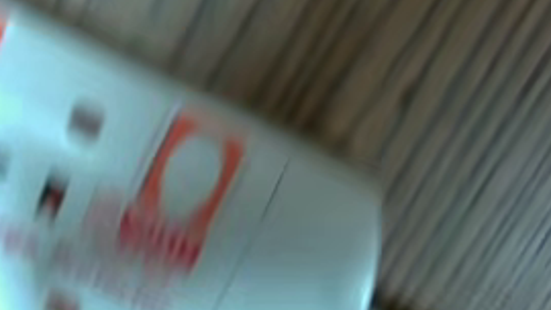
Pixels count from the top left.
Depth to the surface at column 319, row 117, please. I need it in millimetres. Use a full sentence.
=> From the lens, the surface at column 319, row 117 is about 154 millimetres away.
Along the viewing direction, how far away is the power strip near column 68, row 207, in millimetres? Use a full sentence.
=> The camera sees the power strip near column 68, row 207 at a depth of 133 millimetres.
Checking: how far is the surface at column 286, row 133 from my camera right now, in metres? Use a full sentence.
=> The camera is separated from the surface at column 286, row 133 by 0.155 metres.
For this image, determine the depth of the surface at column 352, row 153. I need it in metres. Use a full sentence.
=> The surface at column 352, row 153 sits 0.156 metres from the camera.
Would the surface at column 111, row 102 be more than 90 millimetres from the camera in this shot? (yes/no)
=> Yes.
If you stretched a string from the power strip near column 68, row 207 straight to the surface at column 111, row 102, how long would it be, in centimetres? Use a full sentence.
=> The real-world distance between the power strip near column 68, row 207 and the surface at column 111, row 102 is approximately 2.3 centimetres.
